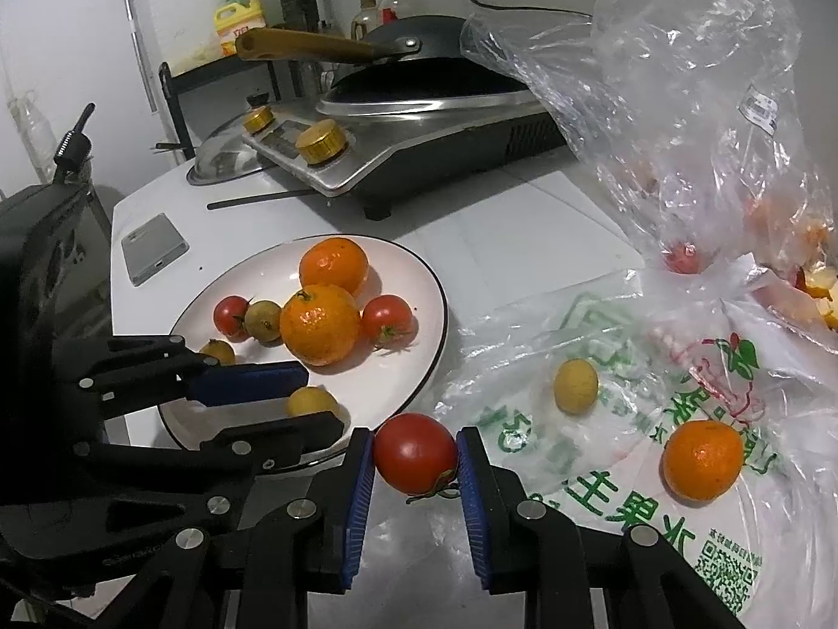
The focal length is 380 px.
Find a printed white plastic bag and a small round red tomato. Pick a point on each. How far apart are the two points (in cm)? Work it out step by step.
Printed white plastic bag: at (695, 520), depth ≈ 12.9 cm
Small round red tomato: at (415, 452), depth ≈ 11.0 cm
Gap in the image plane ≈ 14.7 cm
Depth gap = 12.9 - 11.0 = 1.9 cm
Total distance = √(gap in the image plane² + depth gap²) = √(14.7² + 1.9²) = 14.8 cm
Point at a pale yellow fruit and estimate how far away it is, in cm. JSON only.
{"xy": [575, 385], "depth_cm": 16.9}
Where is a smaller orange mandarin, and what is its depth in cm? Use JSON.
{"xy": [701, 458], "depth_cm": 12.1}
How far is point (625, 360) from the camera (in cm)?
18.5
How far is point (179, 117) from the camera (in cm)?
71.2
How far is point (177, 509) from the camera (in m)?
0.09
